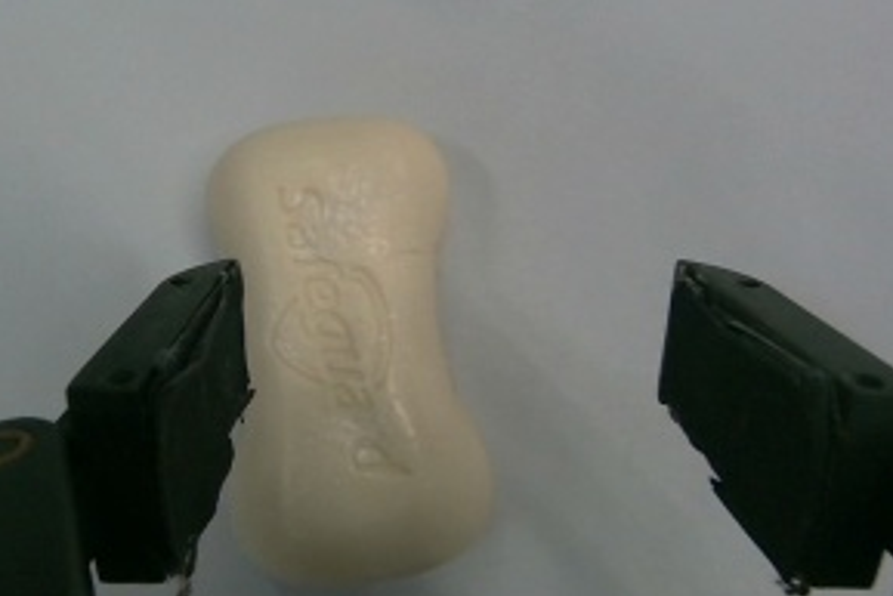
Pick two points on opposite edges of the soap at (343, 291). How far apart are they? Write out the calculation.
Physical size: about 8.8 cm
Edge pixels: (327, 121), (371, 580)
Size in pixels = sqrt((371 - 327)^2 + (580 - 121)^2) = 461 px
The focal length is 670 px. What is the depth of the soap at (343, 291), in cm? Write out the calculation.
Depth = focal length * physical size / size in pixels = 670 * 8.8 / 461 = 12.8 cm
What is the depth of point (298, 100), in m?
0.166
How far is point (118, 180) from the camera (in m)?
0.162
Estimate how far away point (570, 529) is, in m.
0.149
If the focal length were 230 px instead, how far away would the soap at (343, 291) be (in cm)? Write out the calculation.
Depth = focal length * physical size / size in pixels = 230 * 8.8 / 461 = 4.4 cm
